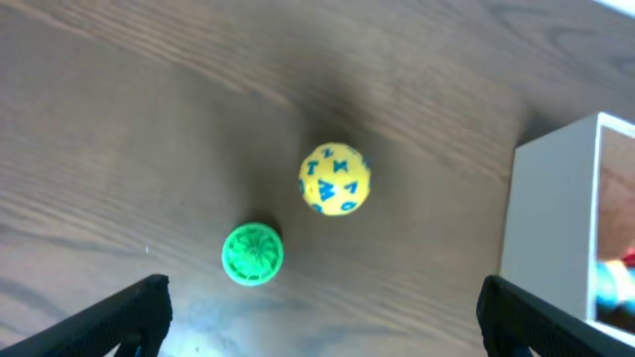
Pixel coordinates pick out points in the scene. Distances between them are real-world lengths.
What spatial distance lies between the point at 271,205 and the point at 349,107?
0.14 meters

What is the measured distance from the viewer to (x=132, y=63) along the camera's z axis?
0.32 meters

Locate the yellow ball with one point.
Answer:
(333,178)

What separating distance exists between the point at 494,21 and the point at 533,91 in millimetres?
109

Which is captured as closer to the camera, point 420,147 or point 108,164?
point 108,164

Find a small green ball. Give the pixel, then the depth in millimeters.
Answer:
[252,254], 270 millimeters

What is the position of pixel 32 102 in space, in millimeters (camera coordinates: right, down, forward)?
(-264, -70, 292)

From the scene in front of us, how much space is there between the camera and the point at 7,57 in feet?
0.98

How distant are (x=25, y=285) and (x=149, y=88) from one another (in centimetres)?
19.7

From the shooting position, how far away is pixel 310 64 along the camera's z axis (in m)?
0.36

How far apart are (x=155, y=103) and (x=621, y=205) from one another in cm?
44.1

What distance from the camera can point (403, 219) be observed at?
1.098 feet

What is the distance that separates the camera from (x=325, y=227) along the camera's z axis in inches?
12.48

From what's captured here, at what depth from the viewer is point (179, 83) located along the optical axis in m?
0.32

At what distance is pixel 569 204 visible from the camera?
0.28m

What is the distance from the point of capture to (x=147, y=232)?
28.4 centimetres

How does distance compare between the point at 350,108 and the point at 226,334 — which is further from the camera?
the point at 350,108

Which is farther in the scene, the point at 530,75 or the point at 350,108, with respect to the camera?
the point at 530,75

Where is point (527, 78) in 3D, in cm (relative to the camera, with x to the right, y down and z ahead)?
(27.1, -13.1, 41.8)
